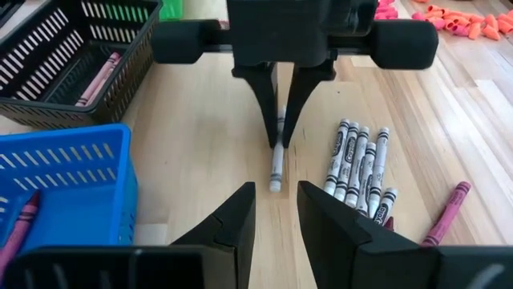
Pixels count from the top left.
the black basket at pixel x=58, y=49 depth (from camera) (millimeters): 264
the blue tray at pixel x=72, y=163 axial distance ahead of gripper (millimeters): 70
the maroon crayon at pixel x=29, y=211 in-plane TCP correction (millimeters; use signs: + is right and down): (-171, 52)
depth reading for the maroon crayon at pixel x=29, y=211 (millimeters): 183
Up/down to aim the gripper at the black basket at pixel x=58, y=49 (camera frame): up
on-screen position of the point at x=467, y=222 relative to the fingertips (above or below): below
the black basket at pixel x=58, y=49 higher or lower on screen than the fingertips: higher
